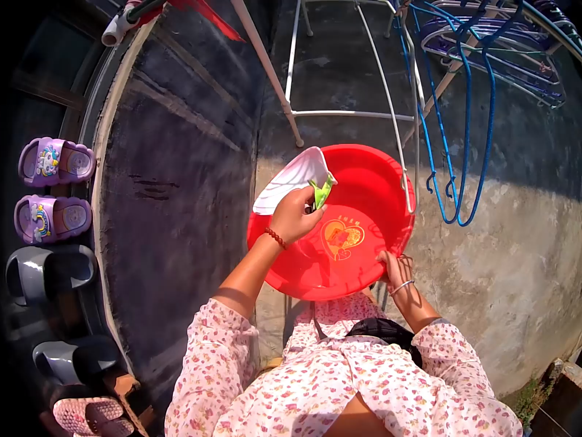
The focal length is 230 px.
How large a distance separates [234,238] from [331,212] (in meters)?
0.553

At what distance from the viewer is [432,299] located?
1215 mm

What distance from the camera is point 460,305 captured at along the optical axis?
1.183 meters

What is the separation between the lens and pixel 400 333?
40.1 cm

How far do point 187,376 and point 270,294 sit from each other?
122.2cm

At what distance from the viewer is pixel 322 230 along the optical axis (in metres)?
0.834

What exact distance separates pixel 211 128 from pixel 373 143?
961 millimetres

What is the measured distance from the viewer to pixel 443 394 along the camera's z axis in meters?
0.148

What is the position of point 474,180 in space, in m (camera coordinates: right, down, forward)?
(1.260, -0.271, 1.156)

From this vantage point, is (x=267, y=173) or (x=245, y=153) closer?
(x=245, y=153)

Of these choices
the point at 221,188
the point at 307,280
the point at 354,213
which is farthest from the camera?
the point at 221,188

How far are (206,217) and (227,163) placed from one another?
11.47 inches

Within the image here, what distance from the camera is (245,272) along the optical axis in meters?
0.369

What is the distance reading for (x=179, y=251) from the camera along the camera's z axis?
0.694m

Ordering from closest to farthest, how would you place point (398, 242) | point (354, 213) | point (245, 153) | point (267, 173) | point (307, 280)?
point (398, 242) → point (307, 280) → point (354, 213) → point (245, 153) → point (267, 173)

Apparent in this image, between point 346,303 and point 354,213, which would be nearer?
point 346,303

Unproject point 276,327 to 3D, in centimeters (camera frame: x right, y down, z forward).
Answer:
(-11.6, 76.1, 145.4)

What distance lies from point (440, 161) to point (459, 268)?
743 millimetres

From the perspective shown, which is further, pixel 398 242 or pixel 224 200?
pixel 224 200

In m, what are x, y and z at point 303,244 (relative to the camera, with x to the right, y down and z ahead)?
(0.045, 0.098, 0.838)

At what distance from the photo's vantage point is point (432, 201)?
1.232m

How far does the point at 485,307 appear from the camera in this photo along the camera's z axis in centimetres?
112.2

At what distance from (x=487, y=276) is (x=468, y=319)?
1.197ft
